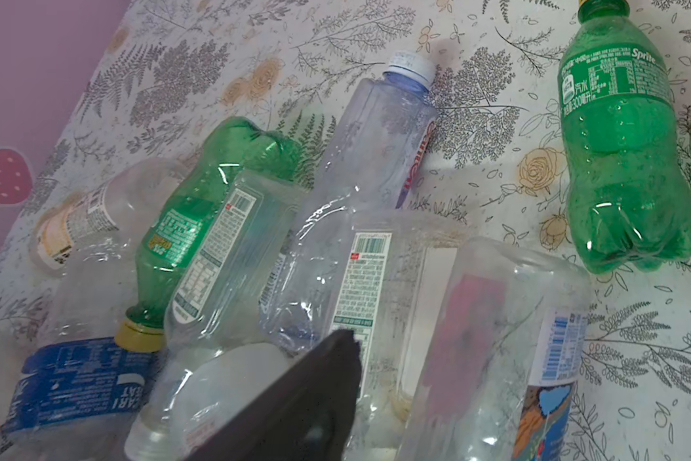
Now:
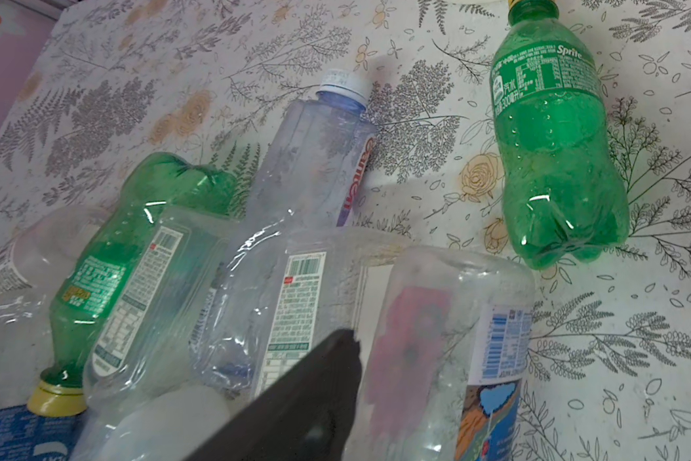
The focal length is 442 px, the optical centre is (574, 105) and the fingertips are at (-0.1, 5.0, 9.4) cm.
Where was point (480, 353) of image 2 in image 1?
[541, 355]
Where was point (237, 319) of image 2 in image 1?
[304, 286]
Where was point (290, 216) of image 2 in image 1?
[356, 192]
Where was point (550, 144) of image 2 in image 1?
[621, 150]
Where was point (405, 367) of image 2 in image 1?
[460, 352]
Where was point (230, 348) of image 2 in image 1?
[295, 312]
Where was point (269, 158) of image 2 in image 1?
[337, 133]
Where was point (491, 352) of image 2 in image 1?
[551, 354]
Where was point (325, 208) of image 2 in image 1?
[386, 186]
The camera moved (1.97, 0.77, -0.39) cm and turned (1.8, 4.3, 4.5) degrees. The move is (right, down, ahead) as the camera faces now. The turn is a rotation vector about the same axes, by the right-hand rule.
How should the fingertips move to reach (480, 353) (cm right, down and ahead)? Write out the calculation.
Same point in image 1: (541, 355)
Lens distortion: small
Without the rotation = (541, 355) rotated by (-1.8, -4.3, -4.5) degrees = (527, 379)
Shift in x = 527 - 480 = 47 px
Pixels from centre = 527 - 574 = -47 px
Depth = (focal length × move right - pixels from centre × move ahead) / shift = (442 × 1.97 - (-47) × (-0.39)) / 47 = (870.74 - 18.33) / 47 = 852.41 / 47 = 18.1 cm
Right of the camera ≈ -3.8 cm
Down from the camera ≈ 9.6 cm
From the fingertips = (right, down, depth) - fingertips = (-3.8, 9.6, 18.1) - (-0.1, 5.0, 9.4) = (-3.7, 4.6, 8.7) cm
Would the fingertips close on that exact spot? no
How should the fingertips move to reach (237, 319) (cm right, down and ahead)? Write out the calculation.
Same point in image 1: (304, 286)
Lens distortion: small
Without the rotation = (304, 286) rotated by (-1.8, -4.3, -4.5) degrees = (269, 336)
Shift in x = 269 - 237 = 32 px
Pixels from centre = 269 - 574 = -305 px
Depth = (focal length × move right - pixels from centre × move ahead) / shift = (442 × 1.97 - (-305) × (-0.39)) / 32 = (870.74 - 118.95) / 32 = 751.79 / 32 = 23.5 cm
Right of the camera ≈ -17.9 cm
Down from the camera ≈ 10.7 cm
From the fingertips = (right, down, depth) - fingertips = (-17.9, 10.7, 23.5) - (-0.1, 5.0, 9.4) = (-17.8, 5.7, 14.1) cm
Would the fingertips close on that exact spot? no
